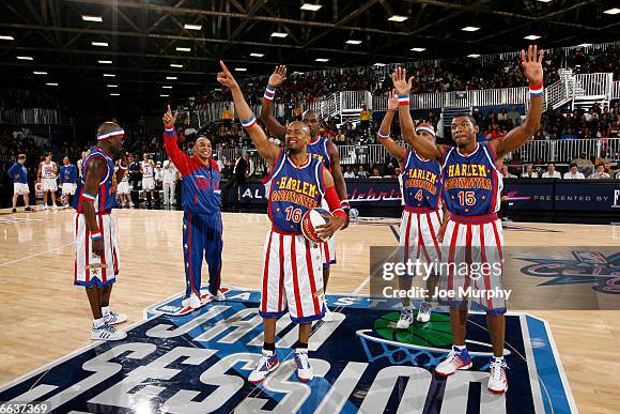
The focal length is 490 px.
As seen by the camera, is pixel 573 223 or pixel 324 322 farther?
pixel 573 223

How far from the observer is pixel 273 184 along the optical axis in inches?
145

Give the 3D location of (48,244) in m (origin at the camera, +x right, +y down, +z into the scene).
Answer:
(-5.25, 0.75, 9.76)

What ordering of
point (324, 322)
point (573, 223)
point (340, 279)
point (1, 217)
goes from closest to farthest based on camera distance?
point (324, 322)
point (340, 279)
point (573, 223)
point (1, 217)

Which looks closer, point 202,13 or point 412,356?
point 412,356

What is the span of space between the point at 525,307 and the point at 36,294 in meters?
5.89

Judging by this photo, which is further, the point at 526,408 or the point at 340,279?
the point at 340,279

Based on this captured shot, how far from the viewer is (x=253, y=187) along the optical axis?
17.0 metres

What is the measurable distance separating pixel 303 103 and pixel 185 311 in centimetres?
2190

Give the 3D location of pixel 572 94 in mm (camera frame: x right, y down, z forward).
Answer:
(11257, -4814, 20771)

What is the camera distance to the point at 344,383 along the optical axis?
140 inches

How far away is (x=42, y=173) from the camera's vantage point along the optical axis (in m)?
16.2

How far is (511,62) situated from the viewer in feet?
80.0

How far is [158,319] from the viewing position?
5.05m

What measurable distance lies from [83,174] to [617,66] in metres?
23.8

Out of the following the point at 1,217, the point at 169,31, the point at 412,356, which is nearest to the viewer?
the point at 412,356

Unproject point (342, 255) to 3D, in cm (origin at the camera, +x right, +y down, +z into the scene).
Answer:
(56, 82, 831)

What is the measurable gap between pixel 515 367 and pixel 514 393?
45cm

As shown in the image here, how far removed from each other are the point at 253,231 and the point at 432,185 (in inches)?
273

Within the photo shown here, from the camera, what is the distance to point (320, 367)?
3.85 metres

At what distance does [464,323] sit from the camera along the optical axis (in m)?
3.78

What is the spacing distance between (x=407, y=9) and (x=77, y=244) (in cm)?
1686

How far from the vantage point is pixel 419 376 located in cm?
367
